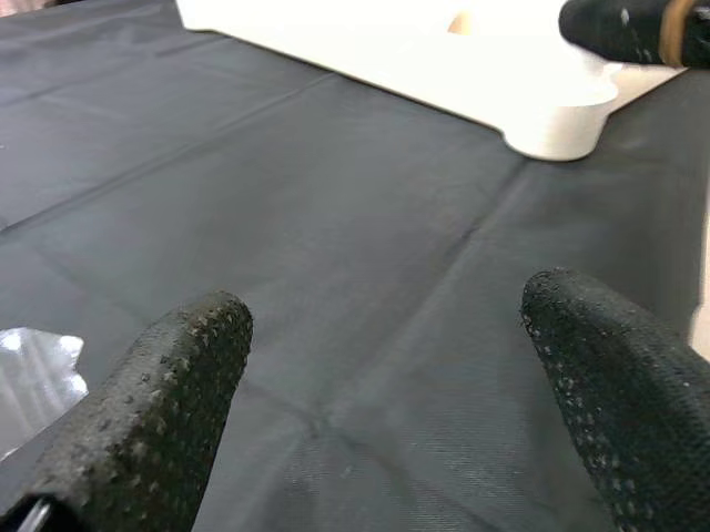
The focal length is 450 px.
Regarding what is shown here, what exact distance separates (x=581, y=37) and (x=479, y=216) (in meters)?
0.113

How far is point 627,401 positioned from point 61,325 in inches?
8.34

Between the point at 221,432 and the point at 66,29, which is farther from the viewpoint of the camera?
the point at 66,29

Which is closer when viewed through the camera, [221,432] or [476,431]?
[221,432]

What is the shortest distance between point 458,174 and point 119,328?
0.675 feet

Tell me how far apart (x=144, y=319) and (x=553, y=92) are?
25.9 centimetres

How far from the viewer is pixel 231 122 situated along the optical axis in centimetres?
34.2

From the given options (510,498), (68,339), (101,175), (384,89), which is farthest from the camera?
(384,89)

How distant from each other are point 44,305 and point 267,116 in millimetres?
209

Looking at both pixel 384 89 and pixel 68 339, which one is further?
pixel 384 89

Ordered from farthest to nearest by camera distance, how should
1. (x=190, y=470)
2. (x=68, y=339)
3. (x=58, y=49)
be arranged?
1. (x=58, y=49)
2. (x=68, y=339)
3. (x=190, y=470)

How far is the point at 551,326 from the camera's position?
0.292ft

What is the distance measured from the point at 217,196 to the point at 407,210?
112 mm

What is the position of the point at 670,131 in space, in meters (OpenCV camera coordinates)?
(0.225, -0.096, 0.330)

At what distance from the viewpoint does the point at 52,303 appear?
0.204 meters

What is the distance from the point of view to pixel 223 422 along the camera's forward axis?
0.273ft

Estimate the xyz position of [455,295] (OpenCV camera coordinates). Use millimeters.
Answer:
(43, 15, 206)

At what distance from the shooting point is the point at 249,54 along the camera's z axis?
46.0 centimetres

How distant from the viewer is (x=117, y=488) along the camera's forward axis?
0.177 ft

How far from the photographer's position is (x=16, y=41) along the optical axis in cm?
50.1

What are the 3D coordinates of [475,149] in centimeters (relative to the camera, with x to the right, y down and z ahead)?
(7.7, -7.7, 30.7)

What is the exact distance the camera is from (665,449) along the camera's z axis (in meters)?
0.061

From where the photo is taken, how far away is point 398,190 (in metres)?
0.271
